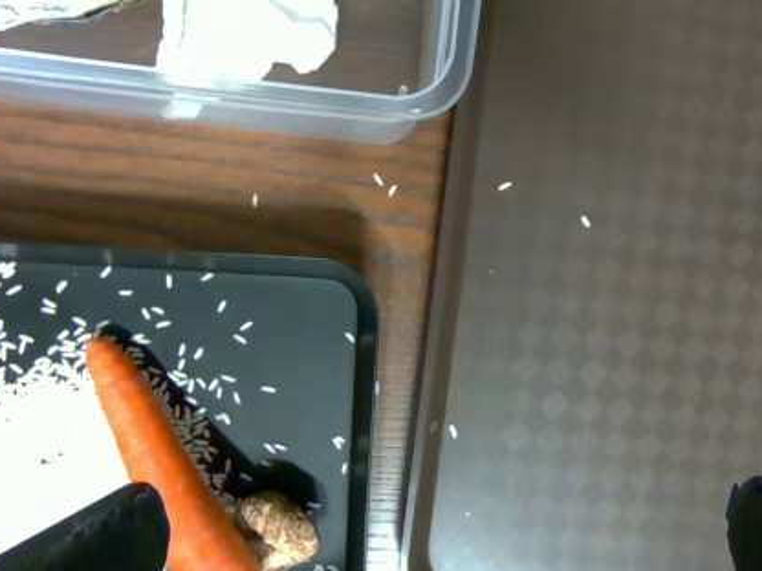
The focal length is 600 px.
The sideways correction needed to align the end effector with the carrot is 9.5 centimeters to the left.
From the hand camera's perspective, the carrot is offset from the gripper centerline by 13.2 centimeters down.
